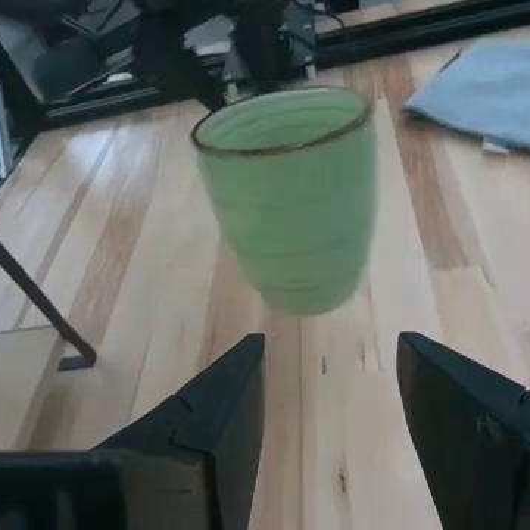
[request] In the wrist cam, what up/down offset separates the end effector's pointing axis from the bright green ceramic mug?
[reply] up 1.2 cm
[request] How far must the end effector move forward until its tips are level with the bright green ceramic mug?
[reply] 13.0 cm
